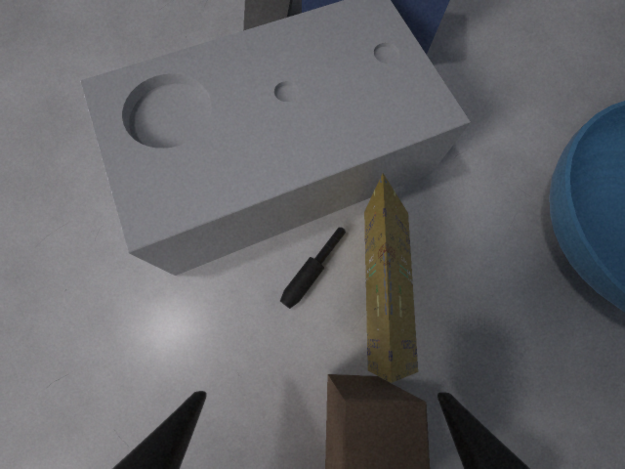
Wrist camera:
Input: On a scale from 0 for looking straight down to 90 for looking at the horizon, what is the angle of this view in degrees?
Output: 17
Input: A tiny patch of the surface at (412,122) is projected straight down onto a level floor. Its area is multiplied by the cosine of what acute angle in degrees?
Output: 0
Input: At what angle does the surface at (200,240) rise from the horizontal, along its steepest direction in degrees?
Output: 90
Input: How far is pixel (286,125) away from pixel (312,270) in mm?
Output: 91
